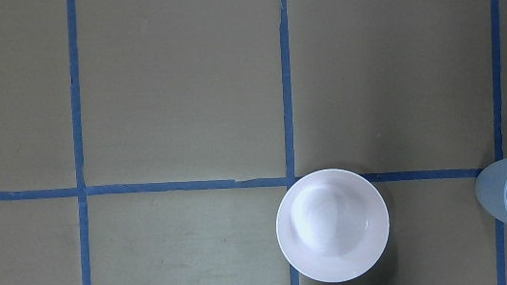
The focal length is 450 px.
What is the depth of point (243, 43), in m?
0.510
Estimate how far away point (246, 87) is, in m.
0.511
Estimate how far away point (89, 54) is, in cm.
50.9
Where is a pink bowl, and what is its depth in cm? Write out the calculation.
Position in the image: (332, 223)
Edges: (276, 225), (390, 225)
Size in pixels = 390 - 276 = 114 px
Actual size ≈ 12.2 cm
Depth = focal length × actual size / size in pixels = 450 × 12.2 / 114 = 48.2 cm
